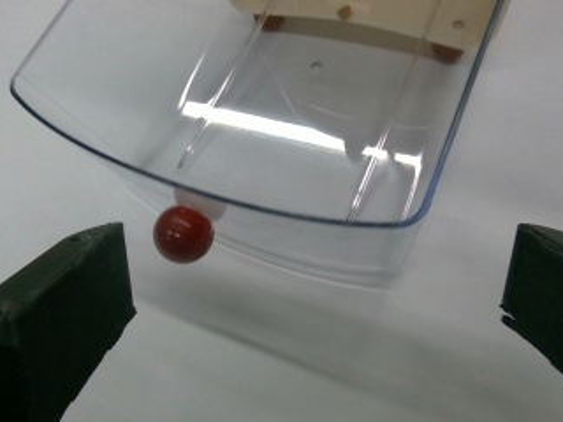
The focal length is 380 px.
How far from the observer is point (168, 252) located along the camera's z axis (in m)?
0.12

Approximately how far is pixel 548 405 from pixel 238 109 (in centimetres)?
16.2

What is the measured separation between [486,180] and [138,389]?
0.481 feet

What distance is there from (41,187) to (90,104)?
0.05 m

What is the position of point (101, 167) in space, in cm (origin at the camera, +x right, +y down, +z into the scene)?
(-8.5, -2.0, 18.0)

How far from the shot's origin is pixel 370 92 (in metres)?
0.18

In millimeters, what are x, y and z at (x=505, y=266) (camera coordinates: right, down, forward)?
(76, 19, 129)

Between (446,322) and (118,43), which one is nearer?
(446,322)

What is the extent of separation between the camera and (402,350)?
121mm

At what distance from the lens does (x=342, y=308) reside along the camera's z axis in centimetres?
13.0

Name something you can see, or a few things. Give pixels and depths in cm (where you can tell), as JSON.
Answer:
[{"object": "clear plastic drawer", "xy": [264, 139]}, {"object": "small red knob", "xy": [183, 234], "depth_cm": 11.4}]

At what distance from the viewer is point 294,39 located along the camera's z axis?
205 millimetres

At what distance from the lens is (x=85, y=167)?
18.2 centimetres

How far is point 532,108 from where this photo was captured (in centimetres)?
16.0

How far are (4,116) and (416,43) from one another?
224 millimetres

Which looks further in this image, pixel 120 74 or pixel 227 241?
pixel 120 74

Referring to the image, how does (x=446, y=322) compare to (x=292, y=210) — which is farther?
(x=292, y=210)

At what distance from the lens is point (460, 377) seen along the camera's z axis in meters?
0.11
